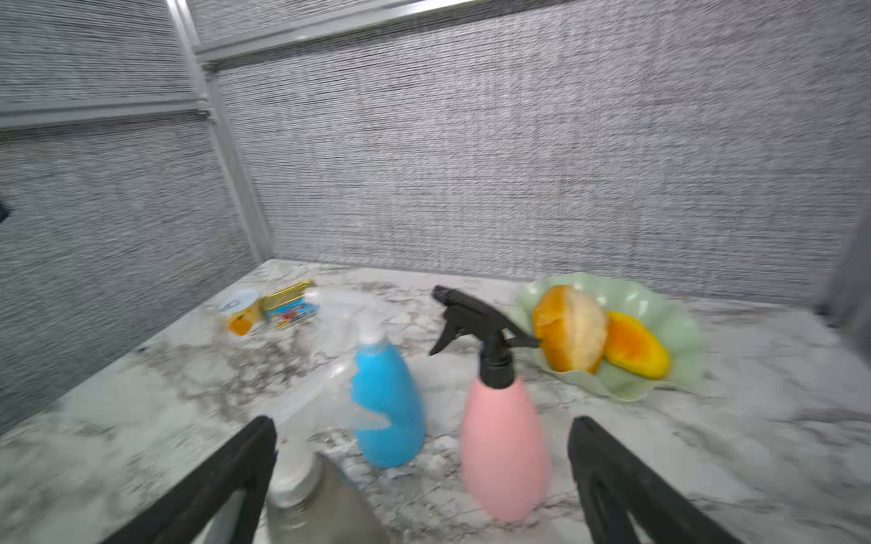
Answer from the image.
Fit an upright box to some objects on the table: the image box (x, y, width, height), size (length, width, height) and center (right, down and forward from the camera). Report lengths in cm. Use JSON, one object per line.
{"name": "pink spray bottle", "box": [430, 286, 121, 236], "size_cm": [10.1, 5.7, 18.8], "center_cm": [4.9, 12.3, 27.5]}

